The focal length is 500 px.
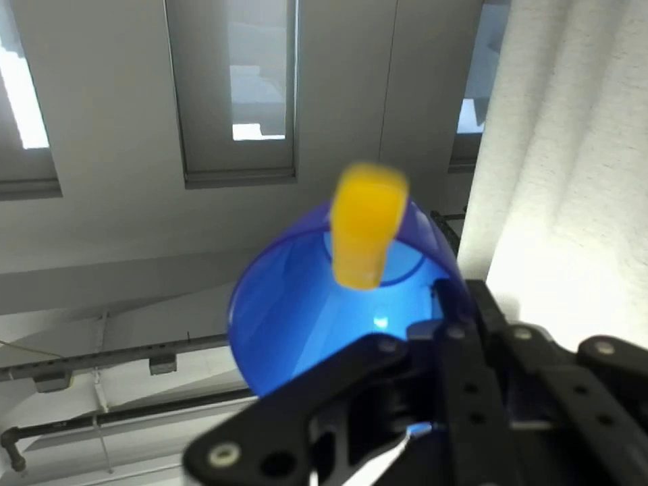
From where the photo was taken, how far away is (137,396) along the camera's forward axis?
7.486 feet

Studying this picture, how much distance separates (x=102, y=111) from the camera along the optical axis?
100.14 inches

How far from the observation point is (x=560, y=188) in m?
1.58

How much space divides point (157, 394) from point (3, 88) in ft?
5.28

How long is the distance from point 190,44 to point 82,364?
1572 millimetres

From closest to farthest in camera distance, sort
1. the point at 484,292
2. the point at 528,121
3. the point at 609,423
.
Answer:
the point at 609,423
the point at 484,292
the point at 528,121

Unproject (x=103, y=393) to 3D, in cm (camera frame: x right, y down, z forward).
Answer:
(-94.9, 65.4, 223.4)

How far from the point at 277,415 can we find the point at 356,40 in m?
2.81

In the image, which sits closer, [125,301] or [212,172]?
[125,301]

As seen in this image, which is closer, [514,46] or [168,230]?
[514,46]

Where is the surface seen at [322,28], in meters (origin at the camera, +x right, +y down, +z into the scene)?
(-0.002, -1.123, 2.596)

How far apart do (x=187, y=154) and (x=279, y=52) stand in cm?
74.0

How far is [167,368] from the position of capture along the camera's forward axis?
221.3cm

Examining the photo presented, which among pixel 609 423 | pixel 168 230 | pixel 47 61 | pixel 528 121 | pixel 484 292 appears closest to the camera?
pixel 609 423

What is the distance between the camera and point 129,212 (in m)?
2.81

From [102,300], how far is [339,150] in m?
1.51

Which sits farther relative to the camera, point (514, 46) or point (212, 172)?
point (212, 172)

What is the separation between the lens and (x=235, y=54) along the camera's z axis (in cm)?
258.9

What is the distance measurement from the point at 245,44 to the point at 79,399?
185.8cm

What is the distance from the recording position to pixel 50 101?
2476 millimetres

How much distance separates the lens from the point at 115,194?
274.7cm

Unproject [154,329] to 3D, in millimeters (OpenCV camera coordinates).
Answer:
(-788, 403, 2392)

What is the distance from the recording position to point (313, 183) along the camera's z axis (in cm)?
300.4
